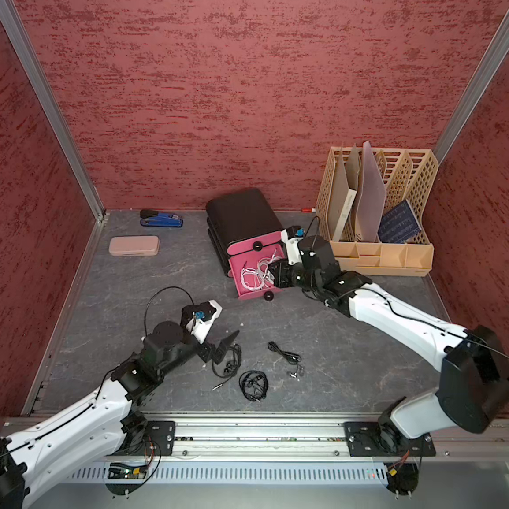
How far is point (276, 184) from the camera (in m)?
1.17
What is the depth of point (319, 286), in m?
0.65
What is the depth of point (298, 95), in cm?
91.2
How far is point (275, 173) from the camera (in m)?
1.14
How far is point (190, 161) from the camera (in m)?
1.09
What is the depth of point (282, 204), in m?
1.25
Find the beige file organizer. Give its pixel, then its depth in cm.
(370, 203), 105.2 cm
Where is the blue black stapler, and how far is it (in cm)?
(148, 218), 118.1 cm
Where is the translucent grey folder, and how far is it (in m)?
(370, 203), 1.050 m
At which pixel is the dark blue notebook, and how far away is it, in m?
(399, 224), 1.037 m
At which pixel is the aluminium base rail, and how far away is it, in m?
(305, 436), 0.772 m
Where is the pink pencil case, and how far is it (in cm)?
(119, 246), 110.5 cm
